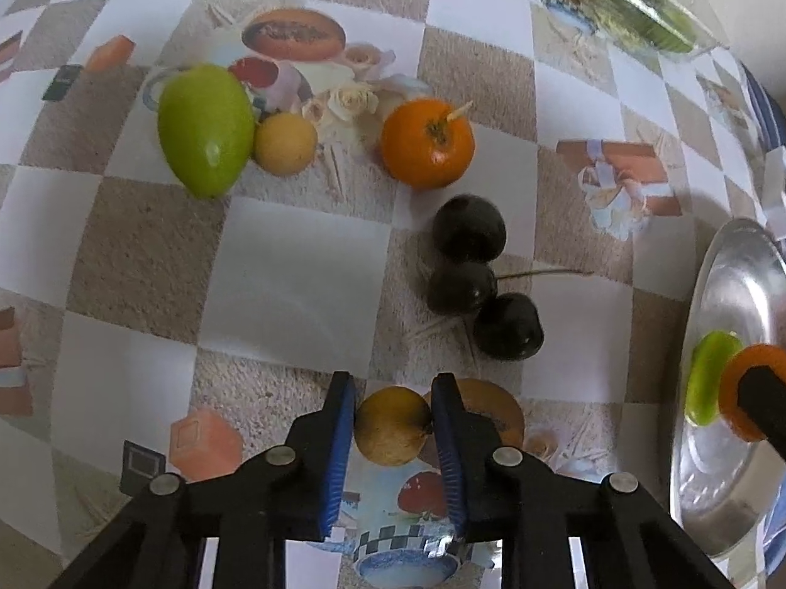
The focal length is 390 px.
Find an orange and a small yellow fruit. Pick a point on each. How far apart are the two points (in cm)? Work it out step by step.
Orange: pixel (429, 146), depth: about 13.2 cm
Small yellow fruit: pixel (285, 140), depth: about 13.2 cm
Offset in the image plane: about 5.2 cm
Depth offset = 13.2 - 13.2 = 0.0 cm
Distance = sqrt(offset in the image plane^2 + depth offset^2) = sqrt(5.2^2 + 0.0^2) = 5.2 cm
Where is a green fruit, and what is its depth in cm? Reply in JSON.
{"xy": [205, 112], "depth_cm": 11.3}
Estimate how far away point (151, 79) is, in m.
0.143
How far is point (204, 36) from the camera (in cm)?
15.2
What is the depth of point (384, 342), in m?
0.146
